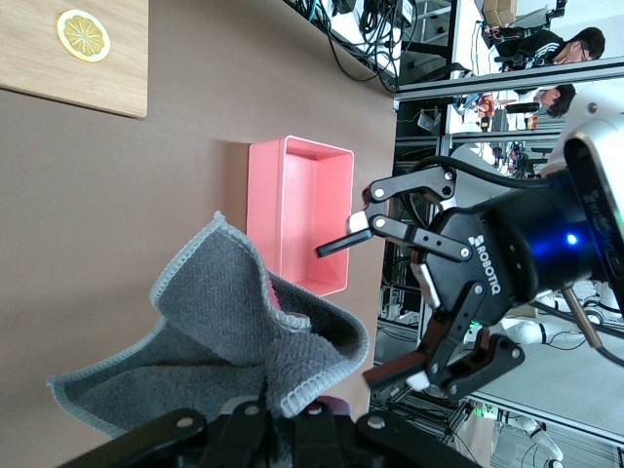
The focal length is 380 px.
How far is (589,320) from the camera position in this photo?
26.0cm

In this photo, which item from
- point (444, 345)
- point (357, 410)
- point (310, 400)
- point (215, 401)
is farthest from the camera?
point (357, 410)

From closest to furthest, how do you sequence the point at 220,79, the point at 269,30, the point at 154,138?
the point at 154,138 → the point at 220,79 → the point at 269,30

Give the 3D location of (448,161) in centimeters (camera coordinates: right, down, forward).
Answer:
(9.0, -5.2, 25.6)

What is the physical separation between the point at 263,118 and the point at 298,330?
2.209 ft

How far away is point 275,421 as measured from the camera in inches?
4.44

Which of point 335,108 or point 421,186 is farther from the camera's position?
point 335,108

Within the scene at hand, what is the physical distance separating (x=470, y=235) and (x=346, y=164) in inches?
24.13

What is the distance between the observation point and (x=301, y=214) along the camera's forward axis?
0.870 meters

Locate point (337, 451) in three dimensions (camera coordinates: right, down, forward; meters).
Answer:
(0.006, 0.052, 0.091)

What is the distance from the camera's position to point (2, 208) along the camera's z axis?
17.13 inches

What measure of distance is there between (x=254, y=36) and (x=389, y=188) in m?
0.602

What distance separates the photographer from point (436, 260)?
0.823 feet

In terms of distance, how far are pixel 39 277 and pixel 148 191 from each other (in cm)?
18.5

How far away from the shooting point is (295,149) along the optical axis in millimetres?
763

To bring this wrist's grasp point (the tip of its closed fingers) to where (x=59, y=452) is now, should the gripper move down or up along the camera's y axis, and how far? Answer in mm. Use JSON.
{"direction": "down", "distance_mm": 234}

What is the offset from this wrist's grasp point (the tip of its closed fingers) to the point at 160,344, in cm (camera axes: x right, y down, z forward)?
(-6.1, -1.3, 0.8)

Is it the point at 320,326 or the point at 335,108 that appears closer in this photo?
the point at 320,326

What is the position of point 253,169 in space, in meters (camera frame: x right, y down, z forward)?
(-0.116, -0.132, 0.721)

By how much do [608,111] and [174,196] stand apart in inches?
22.18

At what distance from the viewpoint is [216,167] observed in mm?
675

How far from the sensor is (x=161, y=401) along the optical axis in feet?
0.515

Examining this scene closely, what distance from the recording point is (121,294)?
563mm

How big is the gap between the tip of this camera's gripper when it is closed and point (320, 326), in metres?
0.027

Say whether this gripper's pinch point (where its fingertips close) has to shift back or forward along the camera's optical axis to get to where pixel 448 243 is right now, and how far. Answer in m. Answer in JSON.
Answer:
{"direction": "forward", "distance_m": 0.083}

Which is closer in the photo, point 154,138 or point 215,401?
point 215,401

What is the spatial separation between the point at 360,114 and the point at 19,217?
824 millimetres
